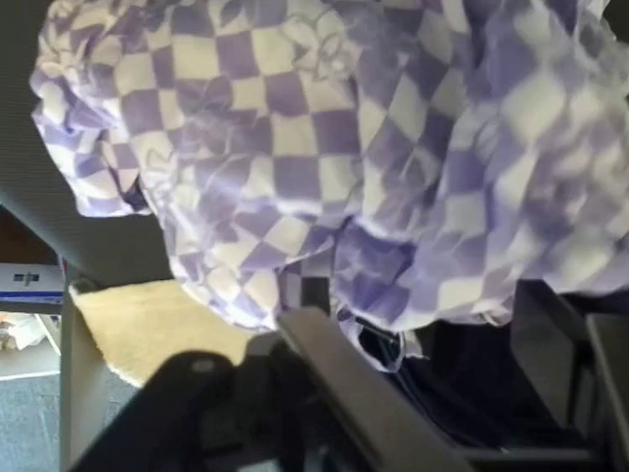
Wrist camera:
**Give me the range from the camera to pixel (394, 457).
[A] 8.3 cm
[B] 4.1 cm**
[A] 8.3 cm

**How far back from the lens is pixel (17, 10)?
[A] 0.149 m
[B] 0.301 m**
[B] 0.301 m

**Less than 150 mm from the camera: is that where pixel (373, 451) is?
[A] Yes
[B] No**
[A] Yes

